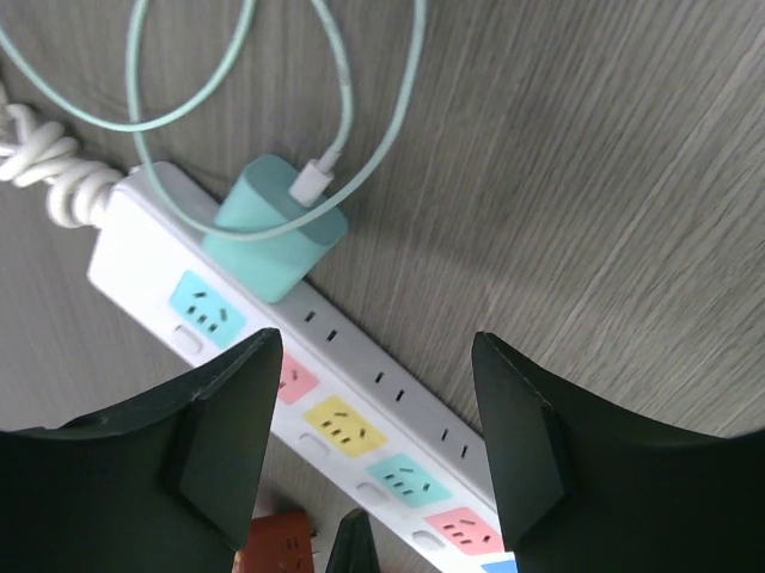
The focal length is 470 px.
Am I, at my fingertips, closer than 0.1 m to the teal plug? (yes/no)
Yes.
